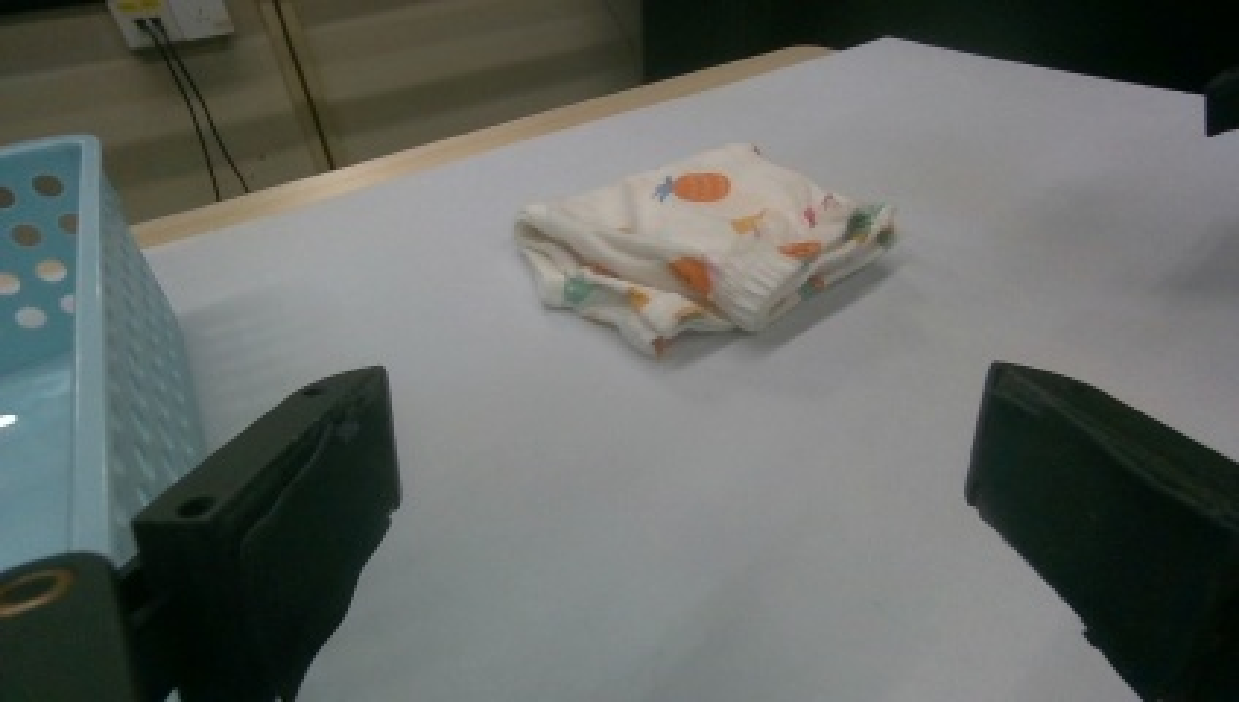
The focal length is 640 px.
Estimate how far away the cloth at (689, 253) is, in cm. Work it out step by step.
Real size ≈ 14.9 cm
Edges: (540, 298), (859, 202)
Apparent size = √((859 - 540)² + (298 - 202)²) = 333 px
Depth = focal length × real size / apparent size = 640 × 14.9 / 333 = 28.6 cm
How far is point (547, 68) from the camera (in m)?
1.630
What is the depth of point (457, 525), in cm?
19.6
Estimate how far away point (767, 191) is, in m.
0.334
